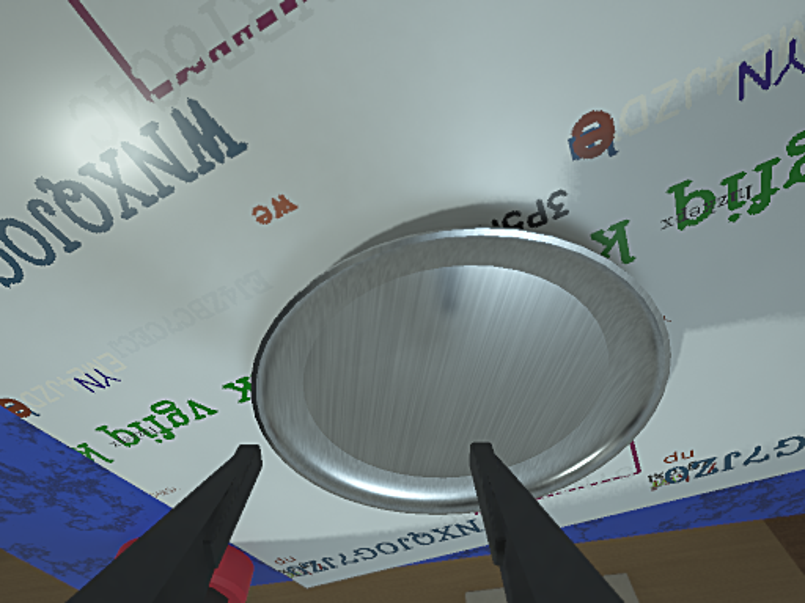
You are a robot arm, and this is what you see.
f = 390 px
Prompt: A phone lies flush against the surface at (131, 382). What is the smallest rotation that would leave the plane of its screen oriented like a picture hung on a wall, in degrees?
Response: Approx. 90 deg

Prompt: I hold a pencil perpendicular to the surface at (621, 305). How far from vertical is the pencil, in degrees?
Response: Approx. 24 deg

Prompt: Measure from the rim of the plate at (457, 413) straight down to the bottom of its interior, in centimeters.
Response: Approx. 1.0 cm

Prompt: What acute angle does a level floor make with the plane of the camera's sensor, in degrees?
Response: Approx. 35 deg

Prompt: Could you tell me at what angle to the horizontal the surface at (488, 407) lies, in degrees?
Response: Approx. 0 deg

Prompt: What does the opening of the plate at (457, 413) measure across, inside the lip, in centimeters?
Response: Approx. 16.5 cm

